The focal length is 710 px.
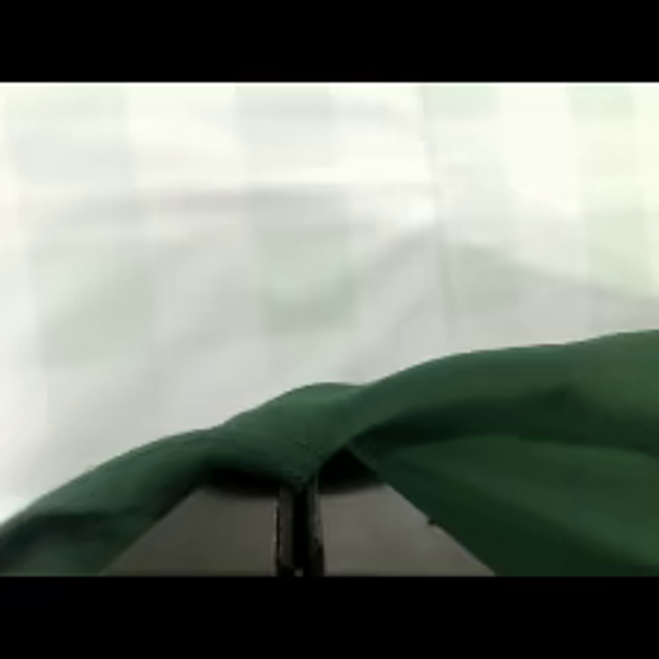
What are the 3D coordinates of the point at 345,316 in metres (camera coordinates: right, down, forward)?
(0.015, -0.009, 0.269)

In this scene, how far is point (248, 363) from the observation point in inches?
10.00

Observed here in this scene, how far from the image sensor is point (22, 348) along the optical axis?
225 mm

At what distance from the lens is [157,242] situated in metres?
0.242

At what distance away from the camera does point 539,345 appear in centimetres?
30.4

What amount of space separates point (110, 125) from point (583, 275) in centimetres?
20.8

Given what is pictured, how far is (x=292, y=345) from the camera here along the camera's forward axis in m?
0.261

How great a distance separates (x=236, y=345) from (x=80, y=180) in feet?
0.250

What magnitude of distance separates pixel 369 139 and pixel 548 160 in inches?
3.45

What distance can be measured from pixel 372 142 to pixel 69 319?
0.132m

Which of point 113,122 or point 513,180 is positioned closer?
point 113,122

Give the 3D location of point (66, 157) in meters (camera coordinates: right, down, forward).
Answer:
(-0.079, -0.060, 0.231)

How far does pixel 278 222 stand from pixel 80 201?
6.9cm

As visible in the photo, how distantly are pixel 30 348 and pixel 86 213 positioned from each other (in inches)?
1.89

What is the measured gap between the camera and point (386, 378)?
0.275 meters

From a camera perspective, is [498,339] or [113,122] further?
[498,339]

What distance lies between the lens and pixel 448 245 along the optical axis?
11.31 inches

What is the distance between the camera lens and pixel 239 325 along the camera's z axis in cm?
25.3

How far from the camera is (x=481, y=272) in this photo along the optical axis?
0.293 meters

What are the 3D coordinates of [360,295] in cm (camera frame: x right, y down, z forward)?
(2.0, -1.7, 27.2)

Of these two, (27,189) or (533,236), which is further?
(533,236)
